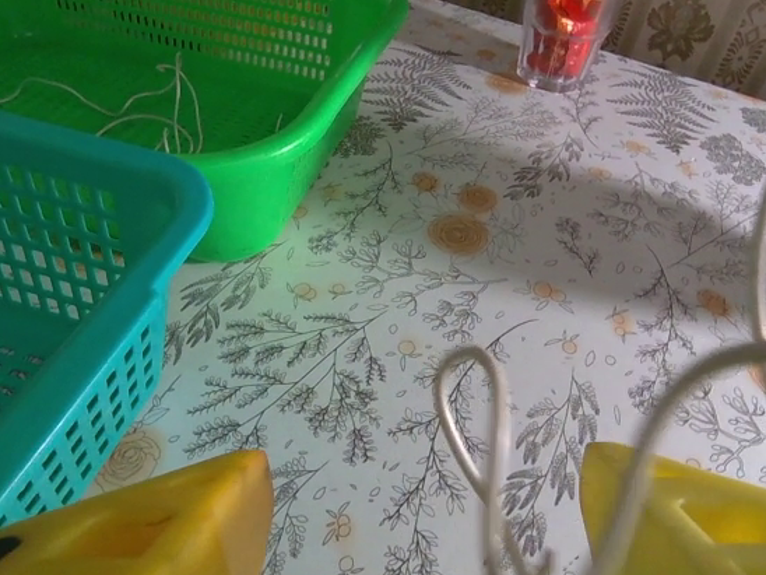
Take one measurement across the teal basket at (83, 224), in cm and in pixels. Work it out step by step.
True size ≈ 13.8 cm
Edge pixels: (88, 136), (88, 486)
Size in the image = 486 - 136 = 350 px
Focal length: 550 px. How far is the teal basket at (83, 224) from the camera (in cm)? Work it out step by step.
Distance = focal length · true size / size in the image = 550 · 13.8 / 350 = 21.7 cm
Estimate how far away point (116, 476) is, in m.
0.229
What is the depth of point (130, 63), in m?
0.445
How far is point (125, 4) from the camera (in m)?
0.441
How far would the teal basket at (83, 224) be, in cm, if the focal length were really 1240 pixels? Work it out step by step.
Distance = focal length · true size / size in the image = 1240 · 13.8 / 350 = 48.9 cm
